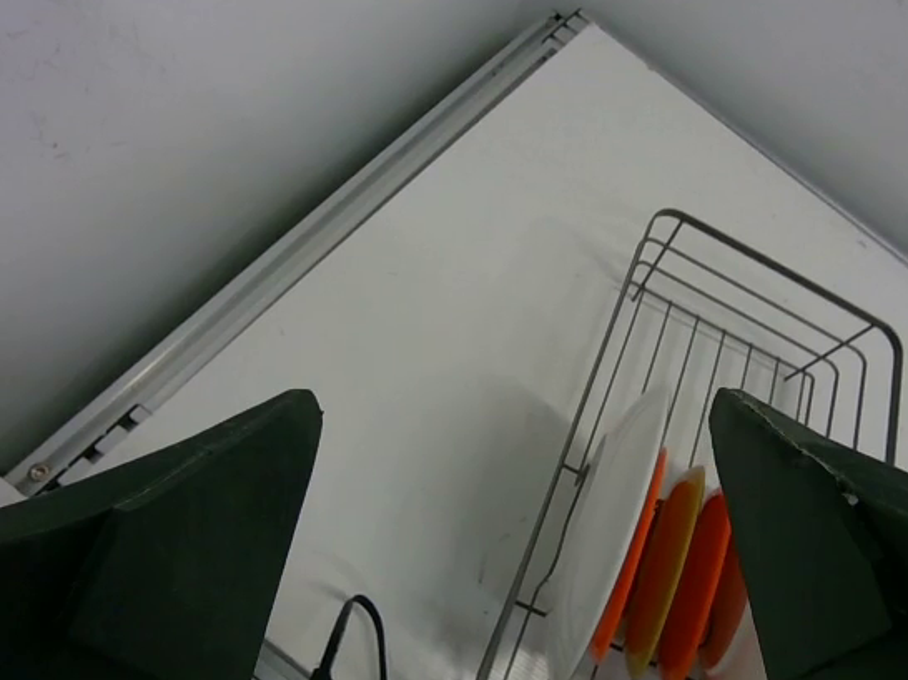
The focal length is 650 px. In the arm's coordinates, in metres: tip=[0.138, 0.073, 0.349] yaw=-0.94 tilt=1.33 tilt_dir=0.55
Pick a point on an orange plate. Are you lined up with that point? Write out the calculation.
Orange plate: pixel (671, 539)
Spot straight below the gripper: (384, 558)
Error right in the image ~ 0.168 m
Error up in the image ~ 0.005 m
Image right, in the arm's axes = (cos(yaw), sin(yaw)) = (cos(-0.94), sin(-0.94)) = (0.590, -0.808)
Image up, in the arm's axes = (-sin(yaw), cos(yaw)) = (0.808, 0.590)
Move = error right * image right + error up * image up = 0.168 * (0.590, -0.808) + 0.005 * (0.808, 0.590) = (0.103, -0.133) m
New position = tip + move = (0.138, 0.073) + (0.103, -0.133) = (0.241, -0.060) m
Distance to move = sqrt(0.103**2 + (-0.133)**2) = 0.168 m
Lined up (within 0.02 m)? 0.168 >= 0.02, so no
